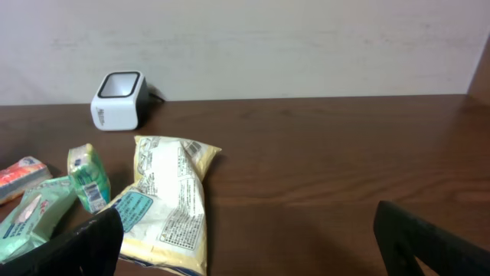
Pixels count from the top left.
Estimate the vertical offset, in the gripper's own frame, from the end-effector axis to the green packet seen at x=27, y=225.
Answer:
You'd move 12.5 cm down.
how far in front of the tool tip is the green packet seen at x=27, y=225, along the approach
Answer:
12.7 cm along the approach axis.
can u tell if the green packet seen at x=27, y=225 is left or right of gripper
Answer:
Left, as far as I can tell.
